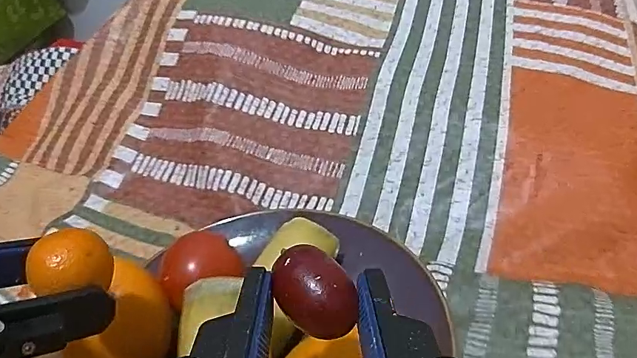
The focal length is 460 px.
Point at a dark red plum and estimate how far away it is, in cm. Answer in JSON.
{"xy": [314, 291], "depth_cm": 11.0}
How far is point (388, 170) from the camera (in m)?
0.309
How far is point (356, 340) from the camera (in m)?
0.174
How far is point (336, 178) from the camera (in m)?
0.317
